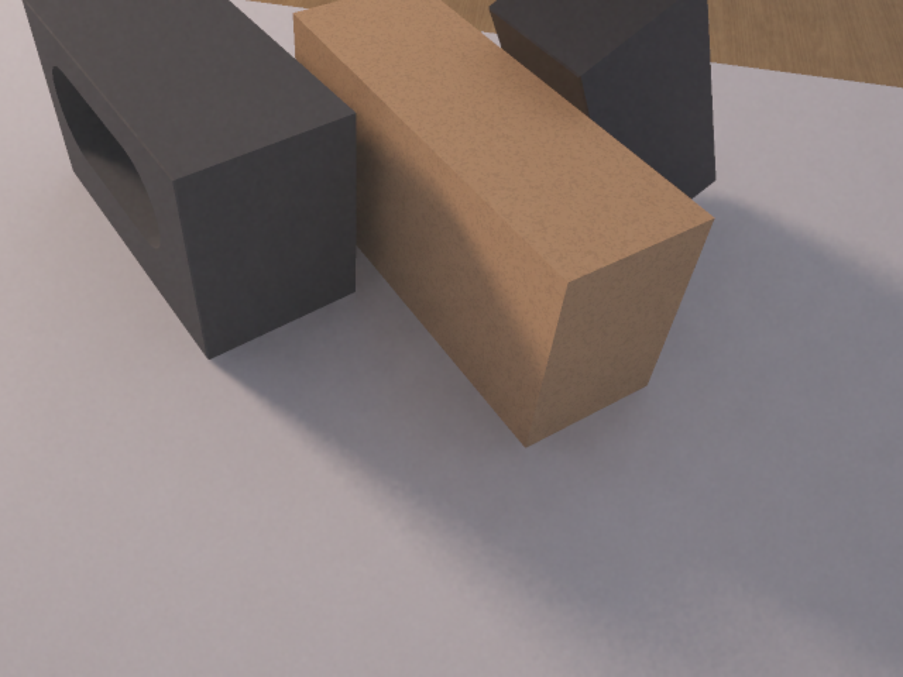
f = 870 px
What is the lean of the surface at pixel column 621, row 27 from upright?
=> 65°
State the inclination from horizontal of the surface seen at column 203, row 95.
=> 0°
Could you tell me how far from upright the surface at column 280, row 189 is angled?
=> 0°
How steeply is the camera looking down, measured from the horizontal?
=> 48°
